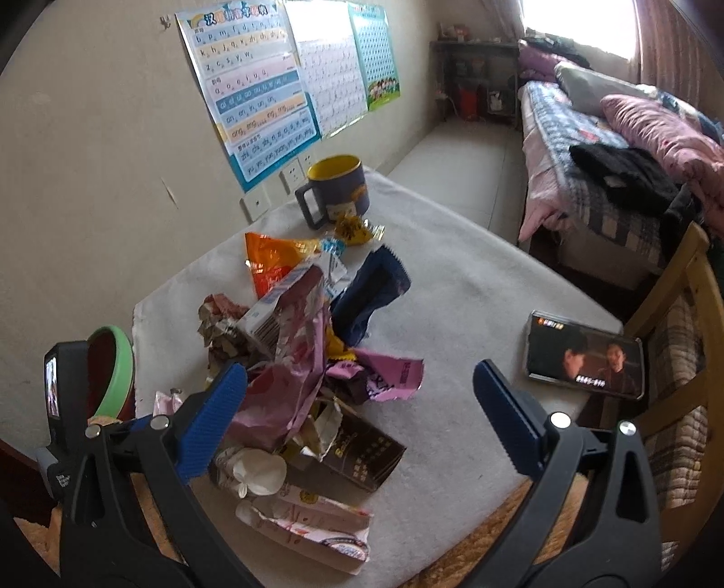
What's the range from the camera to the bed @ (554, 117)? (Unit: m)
0.580
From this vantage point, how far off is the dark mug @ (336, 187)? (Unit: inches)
14.8
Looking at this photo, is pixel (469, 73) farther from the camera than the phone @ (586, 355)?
yes
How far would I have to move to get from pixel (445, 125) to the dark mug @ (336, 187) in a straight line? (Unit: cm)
200.0
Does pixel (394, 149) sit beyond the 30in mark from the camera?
yes
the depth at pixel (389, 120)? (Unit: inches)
51.2
